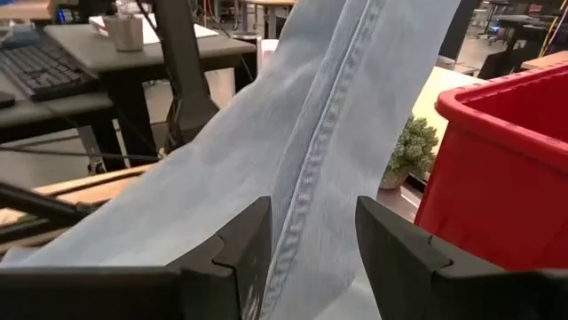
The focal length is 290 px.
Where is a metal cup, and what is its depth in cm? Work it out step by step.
Pixel: (129, 32)
Opposite edges: (109, 34), (142, 31)
Size in pixels = √((142 - 109)² + (34 - 31)²) = 33 px
Physical size ≈ 7.7 cm
Depth = focal length · physical size / size in pixels = 290 · 7.7 / 33 = 67.7 cm
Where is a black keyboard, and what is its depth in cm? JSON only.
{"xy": [36, 66], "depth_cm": 73.0}
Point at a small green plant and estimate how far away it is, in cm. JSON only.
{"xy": [410, 152], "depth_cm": 44.4}
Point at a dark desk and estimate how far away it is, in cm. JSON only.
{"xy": [98, 53], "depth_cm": 68.9}
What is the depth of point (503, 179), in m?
0.28
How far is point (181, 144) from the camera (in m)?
0.38
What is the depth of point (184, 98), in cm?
38.4
